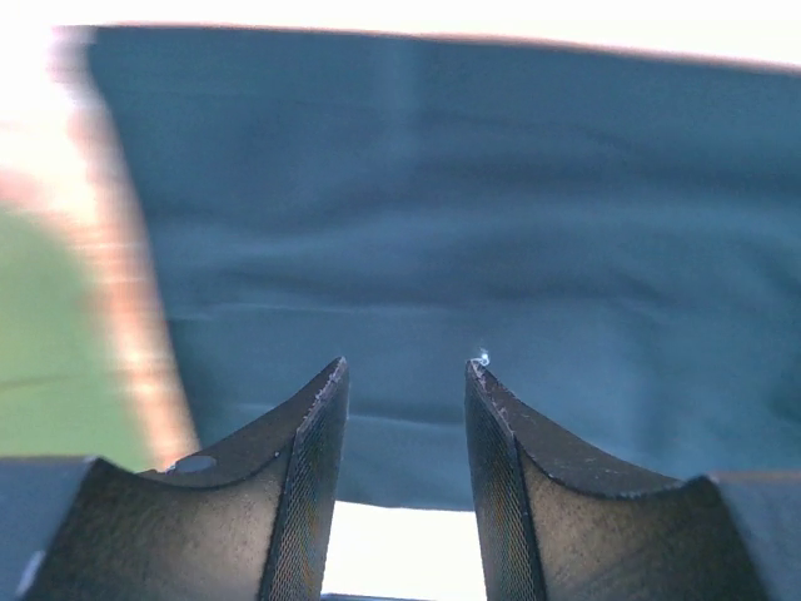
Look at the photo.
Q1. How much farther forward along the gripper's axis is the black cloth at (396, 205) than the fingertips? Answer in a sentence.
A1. Counting only the direction the gripper points, the black cloth is ahead of the jaw tips by 0.110 metres.

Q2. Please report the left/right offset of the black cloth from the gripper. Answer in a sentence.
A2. Laterally, the black cloth lies away from the gripper tips by 0.006 metres to the left.

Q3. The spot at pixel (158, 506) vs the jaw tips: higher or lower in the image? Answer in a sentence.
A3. In the image, the spot at pixel (158, 506) appears lower than the jaw tips.

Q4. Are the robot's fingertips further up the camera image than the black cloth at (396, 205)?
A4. No.

